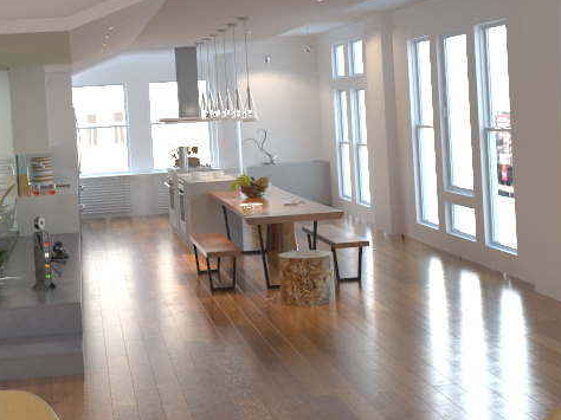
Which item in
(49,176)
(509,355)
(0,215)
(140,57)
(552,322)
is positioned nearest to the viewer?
(509,355)

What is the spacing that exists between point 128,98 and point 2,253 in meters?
8.50

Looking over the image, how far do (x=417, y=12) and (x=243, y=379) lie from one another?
635 cm

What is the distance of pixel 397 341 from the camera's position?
751 centimetres

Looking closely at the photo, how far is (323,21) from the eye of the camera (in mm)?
13623

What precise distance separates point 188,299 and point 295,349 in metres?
2.20

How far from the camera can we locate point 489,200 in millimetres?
10402

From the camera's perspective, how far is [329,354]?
7.21 meters

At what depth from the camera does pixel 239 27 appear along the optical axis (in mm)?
11166

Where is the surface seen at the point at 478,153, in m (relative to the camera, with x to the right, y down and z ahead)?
(1.91, -0.56, 10.41)

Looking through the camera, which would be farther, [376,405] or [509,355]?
[509,355]

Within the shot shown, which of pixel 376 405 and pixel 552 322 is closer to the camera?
pixel 376 405

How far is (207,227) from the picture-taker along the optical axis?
12196 millimetres

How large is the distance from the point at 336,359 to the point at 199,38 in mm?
6384

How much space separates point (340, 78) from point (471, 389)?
31.5ft

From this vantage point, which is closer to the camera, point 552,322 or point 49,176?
point 552,322

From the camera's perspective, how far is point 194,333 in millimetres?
8022

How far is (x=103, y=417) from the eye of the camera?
5.95 metres

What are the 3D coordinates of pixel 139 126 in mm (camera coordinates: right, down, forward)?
(-2276, -1350, 16761)

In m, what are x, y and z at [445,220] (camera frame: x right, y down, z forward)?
(1.75, 0.10, 11.50)

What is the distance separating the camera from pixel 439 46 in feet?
37.1

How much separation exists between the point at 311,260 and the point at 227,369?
7.00 ft

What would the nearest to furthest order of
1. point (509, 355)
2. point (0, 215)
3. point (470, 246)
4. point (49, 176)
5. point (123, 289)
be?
1. point (509, 355)
2. point (0, 215)
3. point (123, 289)
4. point (470, 246)
5. point (49, 176)
